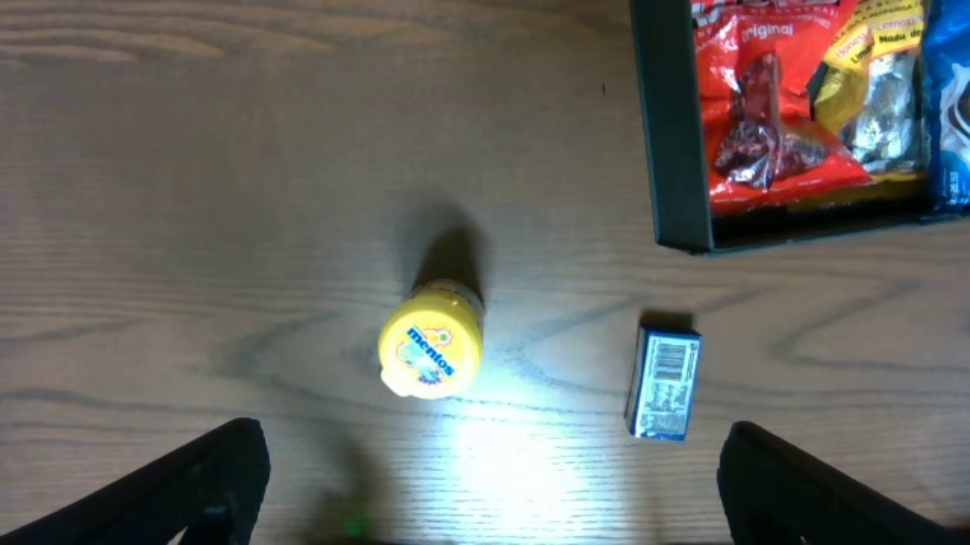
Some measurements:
**In standard image pixel coordinates, would the check x(the Oreo packet seen at column 948, row 23) > x(the red snack packet seen at column 779, row 161) pass? Return JSON.**
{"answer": "yes"}

**Starting at the Oreo packet seen at column 948, row 23 and applying the offset to the red snack packet seen at column 779, row 161 twice, on which side of the red snack packet seen at column 779, row 161 do you land, left or right? Return JSON.**
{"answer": "left"}

**A hand reaching in from which edge of the photo is less likely to knock the small blue box seen at column 669, row 348, left or right? Return JSON.**
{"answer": "left"}

